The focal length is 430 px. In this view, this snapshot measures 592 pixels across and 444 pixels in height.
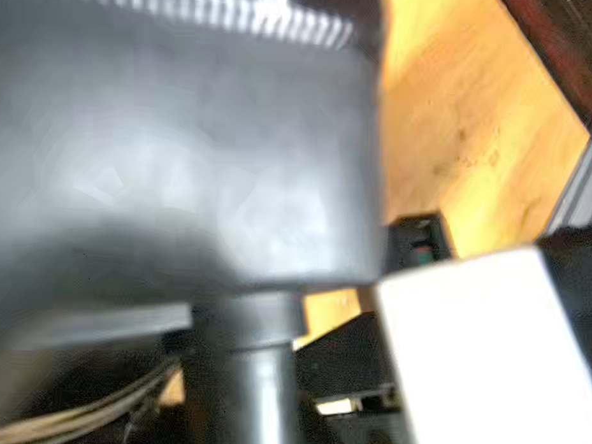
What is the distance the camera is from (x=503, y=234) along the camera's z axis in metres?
0.447

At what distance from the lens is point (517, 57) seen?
54.6 cm

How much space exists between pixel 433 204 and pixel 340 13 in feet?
1.189

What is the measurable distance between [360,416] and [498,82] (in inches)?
18.52

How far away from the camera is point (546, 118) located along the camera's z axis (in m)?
0.549

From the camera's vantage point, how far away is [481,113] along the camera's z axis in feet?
1.565

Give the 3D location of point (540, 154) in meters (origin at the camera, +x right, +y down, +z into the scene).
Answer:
(0.260, -0.071, 0.521)

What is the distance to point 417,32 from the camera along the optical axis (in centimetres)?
45.0

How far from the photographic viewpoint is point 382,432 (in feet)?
0.424

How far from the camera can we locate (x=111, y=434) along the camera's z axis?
94mm

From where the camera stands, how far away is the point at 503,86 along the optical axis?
0.514m

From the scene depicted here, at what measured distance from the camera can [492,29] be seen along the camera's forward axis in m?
0.533

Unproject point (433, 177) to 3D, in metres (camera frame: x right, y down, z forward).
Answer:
(0.118, -0.039, 0.409)

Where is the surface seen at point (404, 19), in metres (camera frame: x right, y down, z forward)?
(0.103, -0.189, 0.442)
